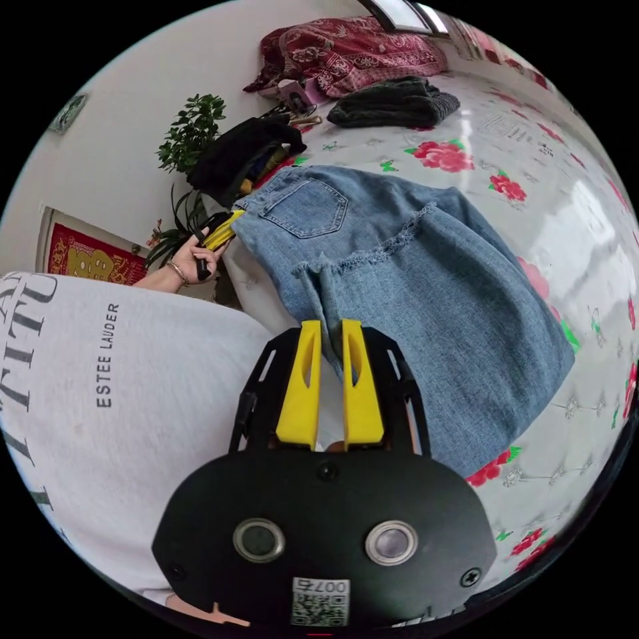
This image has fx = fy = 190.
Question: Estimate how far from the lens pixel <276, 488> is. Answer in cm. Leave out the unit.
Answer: 3.9

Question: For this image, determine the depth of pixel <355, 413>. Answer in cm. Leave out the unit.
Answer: 6.6

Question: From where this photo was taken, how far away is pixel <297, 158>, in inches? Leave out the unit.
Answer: 18.1

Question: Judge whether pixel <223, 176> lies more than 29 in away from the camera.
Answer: no

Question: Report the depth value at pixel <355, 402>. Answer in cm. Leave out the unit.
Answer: 7.0

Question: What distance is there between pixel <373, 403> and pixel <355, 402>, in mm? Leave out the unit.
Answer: 7

